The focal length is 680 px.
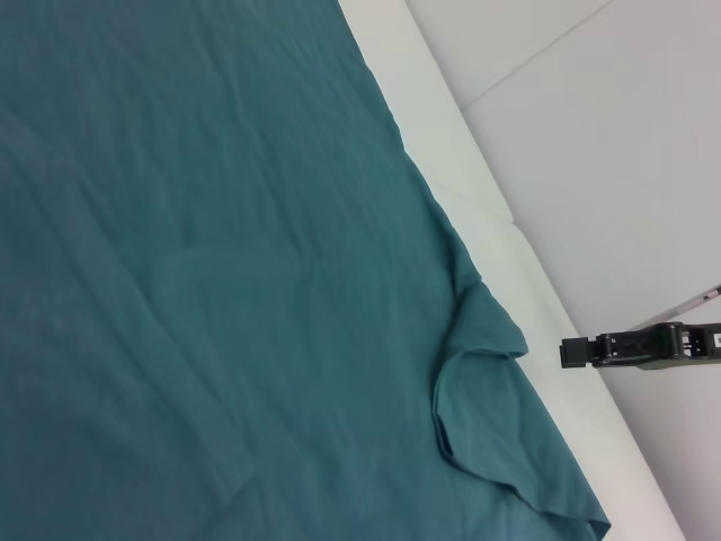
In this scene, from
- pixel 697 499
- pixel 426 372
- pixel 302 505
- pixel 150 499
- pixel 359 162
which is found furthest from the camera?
pixel 697 499

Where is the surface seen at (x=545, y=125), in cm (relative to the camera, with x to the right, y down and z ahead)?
(24.6, -19.0, 88.1)

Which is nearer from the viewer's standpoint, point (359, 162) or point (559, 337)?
point (359, 162)

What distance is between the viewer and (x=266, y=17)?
54.7 centimetres

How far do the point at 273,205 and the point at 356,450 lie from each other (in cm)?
14.8

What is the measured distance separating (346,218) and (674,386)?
485 millimetres

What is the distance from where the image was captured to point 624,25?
2.766 feet

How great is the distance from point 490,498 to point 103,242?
277 millimetres

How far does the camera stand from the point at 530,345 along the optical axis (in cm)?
64.4

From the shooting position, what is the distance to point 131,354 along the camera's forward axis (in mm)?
257

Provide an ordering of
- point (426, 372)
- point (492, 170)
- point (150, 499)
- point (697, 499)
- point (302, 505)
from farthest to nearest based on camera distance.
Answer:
point (492, 170), point (697, 499), point (426, 372), point (302, 505), point (150, 499)

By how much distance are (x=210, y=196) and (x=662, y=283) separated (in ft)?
1.944

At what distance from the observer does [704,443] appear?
0.736m

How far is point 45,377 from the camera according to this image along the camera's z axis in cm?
22.4

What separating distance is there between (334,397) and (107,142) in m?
0.162

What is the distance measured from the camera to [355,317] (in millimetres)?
407

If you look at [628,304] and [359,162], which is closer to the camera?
[359,162]

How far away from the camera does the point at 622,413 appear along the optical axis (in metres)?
0.786

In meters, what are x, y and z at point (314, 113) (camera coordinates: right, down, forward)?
(-0.029, -0.123, 0.523)

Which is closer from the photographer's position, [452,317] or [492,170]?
[452,317]

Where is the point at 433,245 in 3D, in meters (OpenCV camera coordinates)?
(0.067, -0.024, 0.572)

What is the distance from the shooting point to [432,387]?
43.8 cm

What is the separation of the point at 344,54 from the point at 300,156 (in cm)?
23.1
